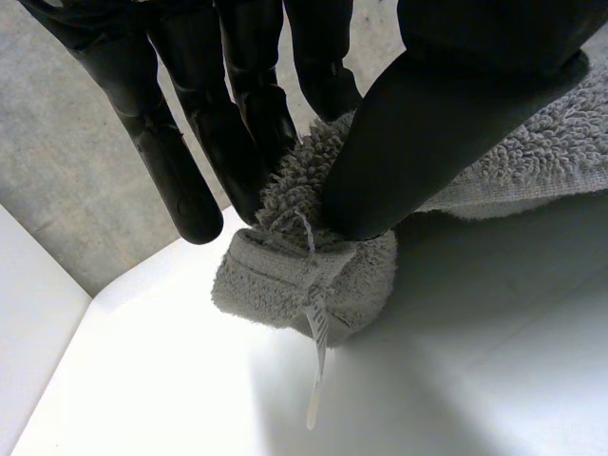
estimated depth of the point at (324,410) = 20.1 centimetres
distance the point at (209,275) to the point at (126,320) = 12.4 centimetres
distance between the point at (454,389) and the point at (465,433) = 2.0 centimetres
